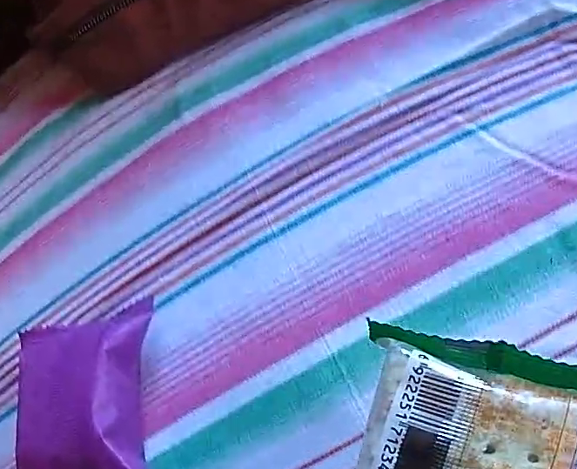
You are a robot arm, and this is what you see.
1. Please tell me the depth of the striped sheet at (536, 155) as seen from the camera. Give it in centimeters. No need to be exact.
16 centimeters
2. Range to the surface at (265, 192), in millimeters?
186 millimeters
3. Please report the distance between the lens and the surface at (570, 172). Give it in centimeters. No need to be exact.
15 centimeters
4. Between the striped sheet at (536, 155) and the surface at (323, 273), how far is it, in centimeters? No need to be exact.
8 centimeters
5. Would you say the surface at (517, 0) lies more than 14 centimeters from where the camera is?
Yep
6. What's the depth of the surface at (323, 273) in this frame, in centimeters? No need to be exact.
16 centimeters
